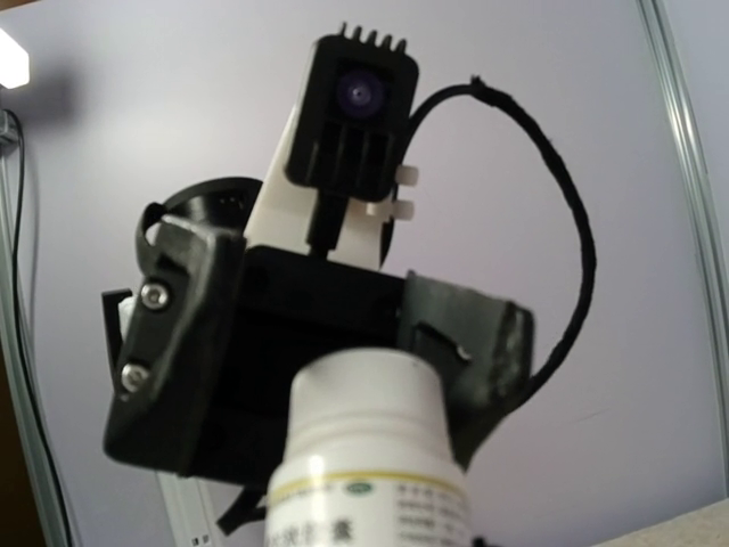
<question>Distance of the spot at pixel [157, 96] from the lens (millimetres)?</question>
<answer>around 806mm</answer>
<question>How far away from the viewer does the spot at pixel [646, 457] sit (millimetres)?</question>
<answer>around 824mm</answer>
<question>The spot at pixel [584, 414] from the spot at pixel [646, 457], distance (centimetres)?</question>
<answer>around 13.5cm</answer>
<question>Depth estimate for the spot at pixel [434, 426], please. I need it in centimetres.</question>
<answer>around 9.0cm</answer>
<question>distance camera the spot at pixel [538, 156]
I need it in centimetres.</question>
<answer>around 82.6cm</answer>
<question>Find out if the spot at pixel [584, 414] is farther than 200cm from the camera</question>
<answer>nope</answer>
